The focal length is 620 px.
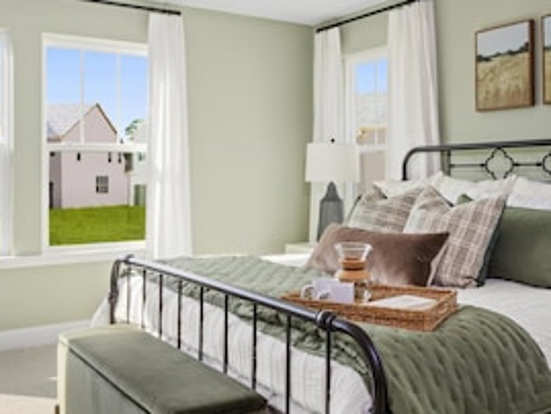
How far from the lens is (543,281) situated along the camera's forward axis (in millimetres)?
2703

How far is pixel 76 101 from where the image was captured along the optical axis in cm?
466

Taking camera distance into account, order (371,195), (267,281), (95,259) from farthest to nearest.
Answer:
(95,259) → (371,195) → (267,281)

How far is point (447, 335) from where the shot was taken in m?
1.89

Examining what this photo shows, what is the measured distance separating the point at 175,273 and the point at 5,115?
8.20 ft

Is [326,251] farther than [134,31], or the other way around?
[134,31]

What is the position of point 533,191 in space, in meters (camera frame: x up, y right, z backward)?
(0.08, 1.36, -3.30)

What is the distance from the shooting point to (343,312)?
6.78 feet

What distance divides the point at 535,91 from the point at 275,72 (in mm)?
2322

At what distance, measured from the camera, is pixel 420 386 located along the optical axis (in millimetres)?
1702

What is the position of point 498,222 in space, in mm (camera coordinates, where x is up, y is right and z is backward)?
(-71, 1052, -2956)

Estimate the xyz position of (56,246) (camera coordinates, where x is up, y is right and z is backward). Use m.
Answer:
(-0.29, -1.62, -4.60)

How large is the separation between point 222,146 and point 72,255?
1.49 m

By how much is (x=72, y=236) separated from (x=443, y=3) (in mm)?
3216

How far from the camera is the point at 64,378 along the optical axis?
2588 mm

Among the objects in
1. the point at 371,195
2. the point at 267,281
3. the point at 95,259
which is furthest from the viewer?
the point at 95,259

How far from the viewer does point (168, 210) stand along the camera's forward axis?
476 centimetres

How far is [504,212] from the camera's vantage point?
9.95ft

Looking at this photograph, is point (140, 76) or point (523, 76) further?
point (140, 76)

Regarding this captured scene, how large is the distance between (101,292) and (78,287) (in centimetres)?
17

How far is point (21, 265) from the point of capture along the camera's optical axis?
4.34 m

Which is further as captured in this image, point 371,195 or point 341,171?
point 341,171

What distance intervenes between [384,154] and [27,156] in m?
2.72
